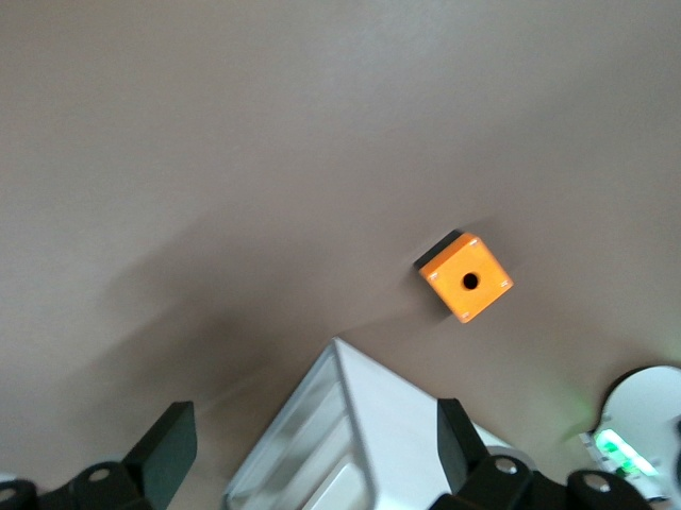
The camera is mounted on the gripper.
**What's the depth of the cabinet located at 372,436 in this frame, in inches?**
13.5 inches

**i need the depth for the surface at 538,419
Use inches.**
23.8 inches

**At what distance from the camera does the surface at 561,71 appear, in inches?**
19.3 inches

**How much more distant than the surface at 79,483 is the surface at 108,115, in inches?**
13.9 inches

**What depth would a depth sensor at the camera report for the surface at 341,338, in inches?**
21.4 inches

